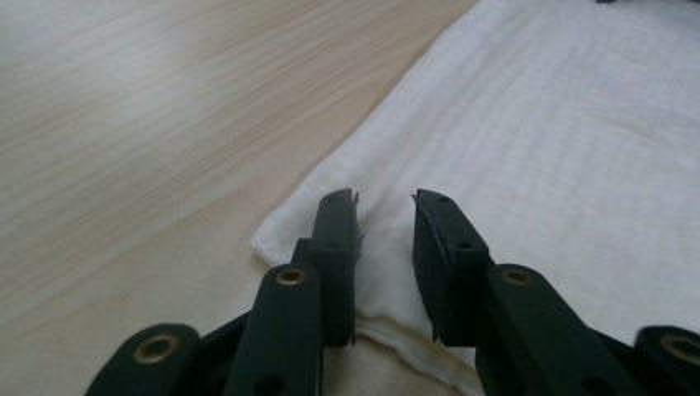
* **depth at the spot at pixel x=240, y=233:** 11.5 centimeters.
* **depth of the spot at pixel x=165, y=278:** 10.4 centimeters.
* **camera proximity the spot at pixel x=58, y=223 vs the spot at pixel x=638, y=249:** The spot at pixel x=58, y=223.
